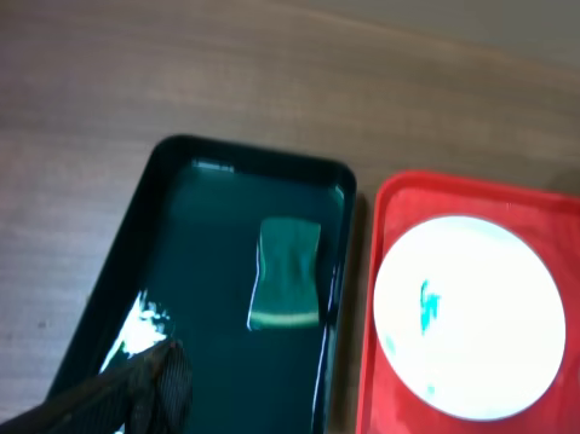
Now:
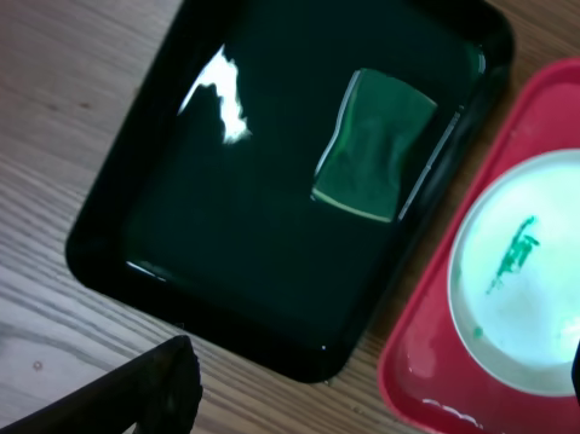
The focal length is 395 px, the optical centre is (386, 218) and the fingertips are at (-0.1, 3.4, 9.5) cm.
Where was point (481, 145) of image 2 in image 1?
[364, 246]
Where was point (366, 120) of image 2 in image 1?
[275, 250]
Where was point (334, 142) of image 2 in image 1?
[258, 279]
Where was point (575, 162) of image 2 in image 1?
[432, 229]
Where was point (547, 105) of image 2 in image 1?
[397, 205]
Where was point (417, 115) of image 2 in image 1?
[310, 236]
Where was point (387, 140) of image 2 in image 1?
[295, 260]
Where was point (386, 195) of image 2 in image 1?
[308, 294]
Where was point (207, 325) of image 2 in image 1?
out of view
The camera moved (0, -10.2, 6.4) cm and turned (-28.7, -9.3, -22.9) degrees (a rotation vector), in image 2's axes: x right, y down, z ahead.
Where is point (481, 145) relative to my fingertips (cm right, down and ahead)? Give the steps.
Match in image 1: (364, 246)
Lens distortion: small
Without the rotation = (364, 246) rotated by (28.7, 9.3, 22.9) degrees = (462, 43)
Parallax in y = 43 - 145 = -102 px
Pixels from centre = 43 - 218 = -175 px
Depth = (focal length * move down - pixels from centre * move ahead) / parallax = (395 * (-10.2) - (-175) * 6.4) / (-102) = (-4029 - (-1120)) / (-102) = -2909 / (-102) = 28.5 cm
Right of the camera = (x - centre x) * depth / focal length = (481 - 386) * 28.5 / 395 = 6.9 cm
Down from the camera = (y - centre y) * depth / focal length = (145 - 218) * 28.5 / 395 = -5.3 cm
Offset = (right, down, depth) - fingertips = (6.9, -5.3, 28.5) - (-0.1, 3.4, 9.5) = (7.0, -8.7, 19.0) cm
Would closing now pinch that exact spot? no
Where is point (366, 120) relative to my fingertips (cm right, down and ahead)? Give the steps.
Match in image 1: (275, 250)
Lens distortion: small
Without the rotation = (275, 250) rotated by (28.7, 9.3, 22.9) degrees = (371, 10)
Parallax in y = 10 - 120 = -110 px
Pixels from centre = 10 - 218 = -208 px
Depth = (focal length * move down - pixels from centre * move ahead) / parallax = (395 * (-10.2) - (-208) * 6.4) / (-110) = (-4029 - (-1331.2)) / (-110) = -2697.8 / (-110) = 24.5 cm
Right of the camera = (x - centre x) * depth / focal length = (366 - 386) * 24.5 / 395 = -1.2 cm
Down from the camera = (y - centre y) * depth / focal length = (120 - 218) * 24.5 / 395 = -6.1 cm
Offset = (right, down, depth) - fingertips = (-1.2, -6.1, 24.5) - (-0.1, 3.4, 9.5) = (-1.1, -9.5, 15.0) cm
Would closing now pinch that exact spot? no
